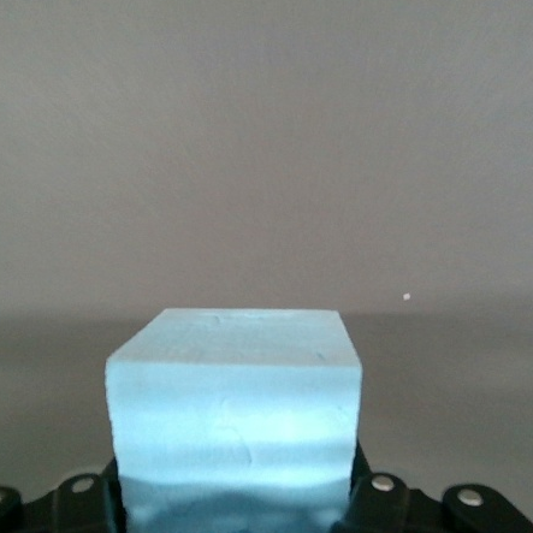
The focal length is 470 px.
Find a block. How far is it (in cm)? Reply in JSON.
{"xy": [235, 403], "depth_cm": 10.1}
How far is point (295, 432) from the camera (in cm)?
10.2
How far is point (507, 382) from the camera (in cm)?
26.6
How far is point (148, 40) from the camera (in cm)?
24.3
